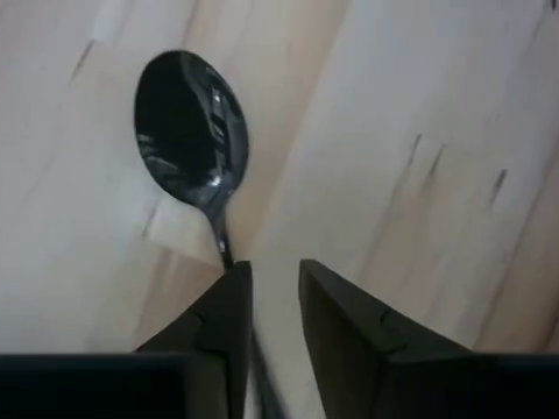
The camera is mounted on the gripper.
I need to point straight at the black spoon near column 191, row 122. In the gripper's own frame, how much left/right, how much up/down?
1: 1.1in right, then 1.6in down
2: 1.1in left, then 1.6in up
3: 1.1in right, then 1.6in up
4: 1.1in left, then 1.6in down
2
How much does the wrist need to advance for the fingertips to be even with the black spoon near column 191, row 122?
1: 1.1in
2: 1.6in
1
